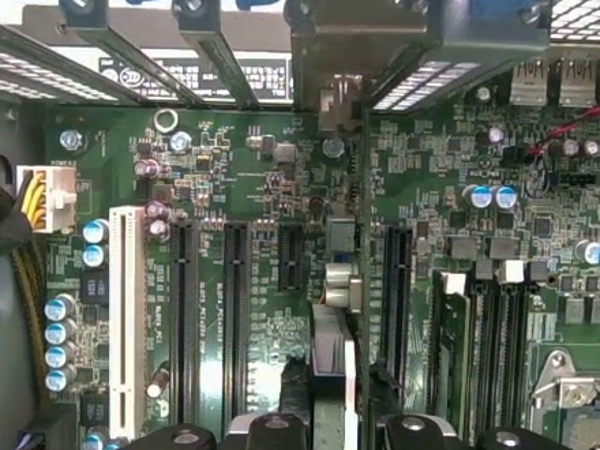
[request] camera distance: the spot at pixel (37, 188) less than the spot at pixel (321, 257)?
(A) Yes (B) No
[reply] A
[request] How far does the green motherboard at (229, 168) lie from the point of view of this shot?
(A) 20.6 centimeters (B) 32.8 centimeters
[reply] A
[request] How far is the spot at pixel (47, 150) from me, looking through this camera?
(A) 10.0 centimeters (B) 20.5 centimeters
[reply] B
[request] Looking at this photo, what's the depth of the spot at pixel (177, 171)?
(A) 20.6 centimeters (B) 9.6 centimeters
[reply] A
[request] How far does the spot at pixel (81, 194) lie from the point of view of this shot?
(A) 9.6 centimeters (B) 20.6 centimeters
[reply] B
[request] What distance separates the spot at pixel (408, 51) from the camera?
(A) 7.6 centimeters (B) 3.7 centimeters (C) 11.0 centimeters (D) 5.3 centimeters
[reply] C
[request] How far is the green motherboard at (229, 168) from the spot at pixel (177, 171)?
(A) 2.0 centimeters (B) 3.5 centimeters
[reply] A
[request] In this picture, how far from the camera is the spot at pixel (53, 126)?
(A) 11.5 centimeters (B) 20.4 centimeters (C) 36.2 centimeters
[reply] B
